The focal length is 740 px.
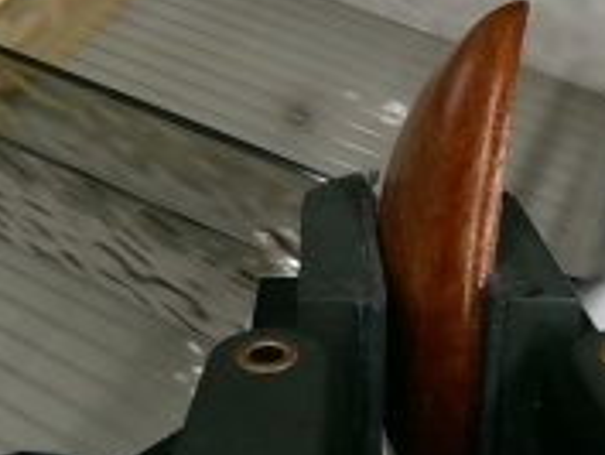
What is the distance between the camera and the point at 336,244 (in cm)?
9.2

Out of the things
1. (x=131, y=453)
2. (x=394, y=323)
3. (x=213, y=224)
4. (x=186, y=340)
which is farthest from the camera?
(x=186, y=340)

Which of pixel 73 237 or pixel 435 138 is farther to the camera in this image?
pixel 73 237

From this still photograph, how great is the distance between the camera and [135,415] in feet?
0.798

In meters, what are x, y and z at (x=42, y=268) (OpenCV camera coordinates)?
(-0.094, 0.015, 0.275)

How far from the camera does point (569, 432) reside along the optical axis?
0.225 feet

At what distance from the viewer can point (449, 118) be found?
8.6 centimetres

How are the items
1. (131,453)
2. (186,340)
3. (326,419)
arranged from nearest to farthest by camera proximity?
(326,419) → (131,453) → (186,340)

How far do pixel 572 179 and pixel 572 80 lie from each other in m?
0.053

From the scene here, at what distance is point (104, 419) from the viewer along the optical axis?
243 mm

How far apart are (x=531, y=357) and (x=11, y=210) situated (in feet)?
0.724

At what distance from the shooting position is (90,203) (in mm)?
221

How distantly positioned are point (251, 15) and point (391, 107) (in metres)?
0.088

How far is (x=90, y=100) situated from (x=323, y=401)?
18.4 cm

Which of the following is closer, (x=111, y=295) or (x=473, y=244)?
(x=473, y=244)

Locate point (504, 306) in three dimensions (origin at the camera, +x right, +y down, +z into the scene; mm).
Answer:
(21, 8, 78)

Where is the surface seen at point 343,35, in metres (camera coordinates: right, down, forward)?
(0.019, -0.089, 0.338)

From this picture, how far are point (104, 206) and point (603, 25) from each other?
0.678 feet

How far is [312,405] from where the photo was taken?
66mm

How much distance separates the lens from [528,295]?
0.080m

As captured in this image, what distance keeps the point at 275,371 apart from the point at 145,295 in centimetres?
19.4

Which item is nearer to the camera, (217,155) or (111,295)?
(217,155)

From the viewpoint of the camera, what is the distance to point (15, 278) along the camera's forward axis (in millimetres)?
273
